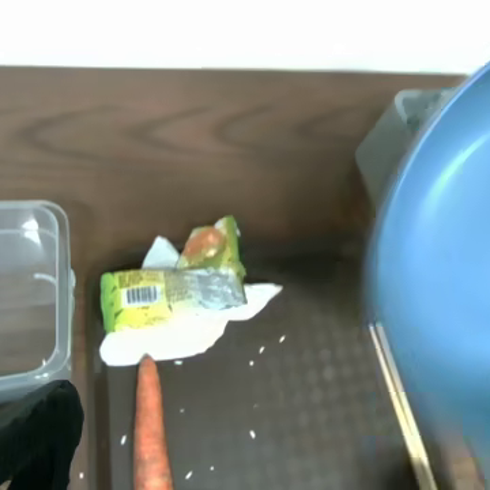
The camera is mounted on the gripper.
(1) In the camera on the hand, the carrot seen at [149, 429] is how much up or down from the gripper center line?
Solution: 20.7cm down
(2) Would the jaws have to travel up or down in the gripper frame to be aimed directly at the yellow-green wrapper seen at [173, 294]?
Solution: down
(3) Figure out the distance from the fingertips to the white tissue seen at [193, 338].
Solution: 31.2cm
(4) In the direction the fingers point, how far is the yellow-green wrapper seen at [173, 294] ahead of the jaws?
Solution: 25.9cm
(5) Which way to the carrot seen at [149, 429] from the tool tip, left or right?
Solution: left
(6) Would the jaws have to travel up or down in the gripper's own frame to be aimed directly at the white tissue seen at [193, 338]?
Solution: down
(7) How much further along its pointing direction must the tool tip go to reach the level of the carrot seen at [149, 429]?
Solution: 17.3cm
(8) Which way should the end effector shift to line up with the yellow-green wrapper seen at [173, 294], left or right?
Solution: left
